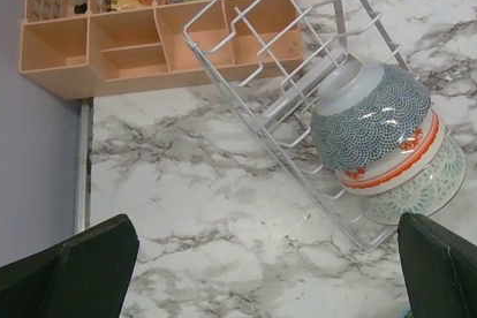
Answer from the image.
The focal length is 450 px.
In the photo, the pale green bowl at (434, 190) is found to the right of the gripper.
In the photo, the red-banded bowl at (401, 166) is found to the right of the gripper.
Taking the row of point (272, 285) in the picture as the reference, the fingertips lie above it.
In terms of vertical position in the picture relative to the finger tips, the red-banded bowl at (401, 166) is further up.
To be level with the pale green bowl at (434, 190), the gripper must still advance 6.3 inches.
